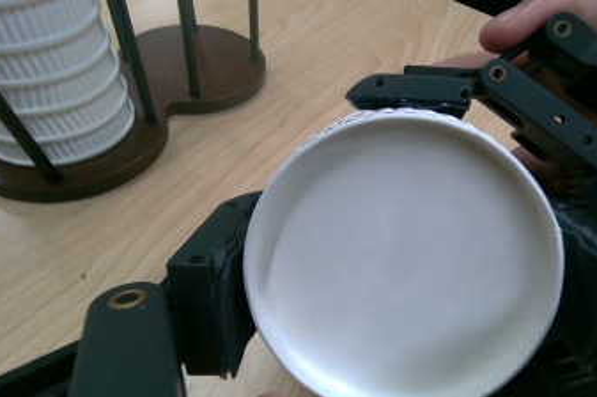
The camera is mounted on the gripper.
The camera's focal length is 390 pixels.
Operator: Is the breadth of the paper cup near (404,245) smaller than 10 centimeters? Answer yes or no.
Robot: yes
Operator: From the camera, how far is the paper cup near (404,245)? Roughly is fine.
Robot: about 3 inches
